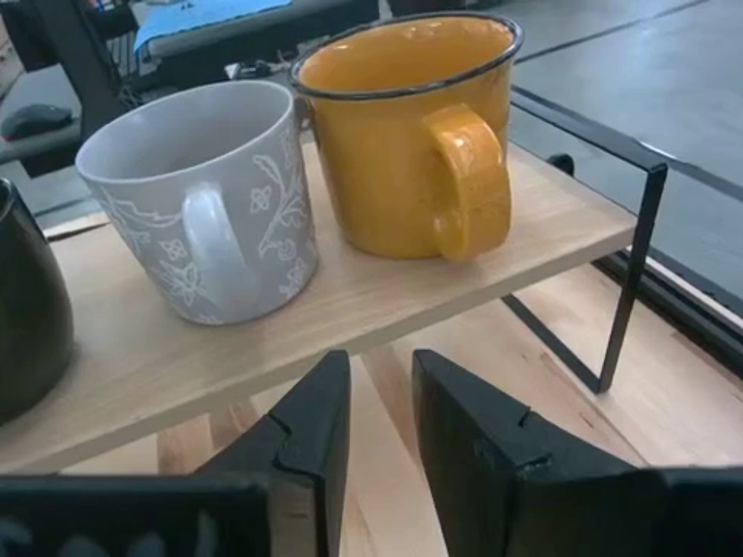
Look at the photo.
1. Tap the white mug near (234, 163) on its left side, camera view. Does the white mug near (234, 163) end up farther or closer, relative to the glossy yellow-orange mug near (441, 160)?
closer
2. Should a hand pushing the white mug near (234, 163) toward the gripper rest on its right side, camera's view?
no
